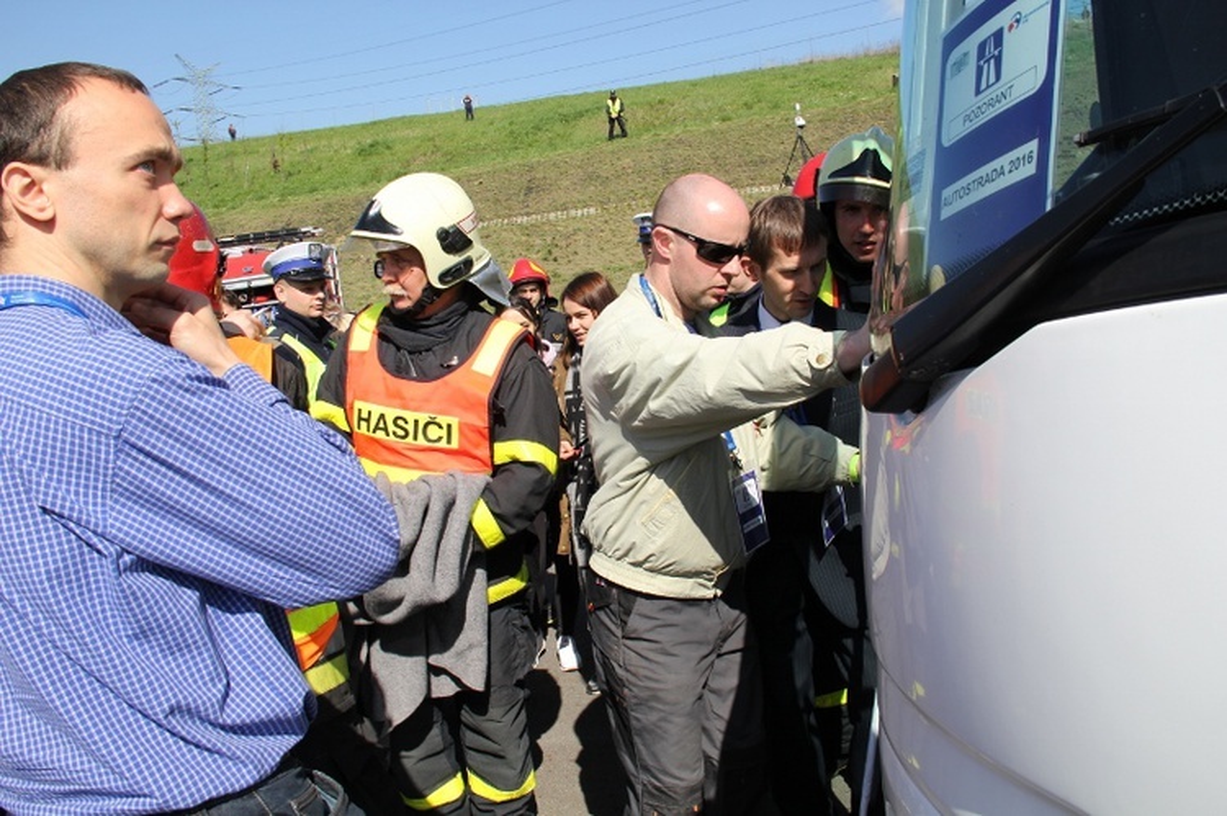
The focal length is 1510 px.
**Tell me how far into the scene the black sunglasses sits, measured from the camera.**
about 299 cm

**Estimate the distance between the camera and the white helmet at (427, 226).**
about 326 cm

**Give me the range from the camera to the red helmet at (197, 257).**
about 284 cm

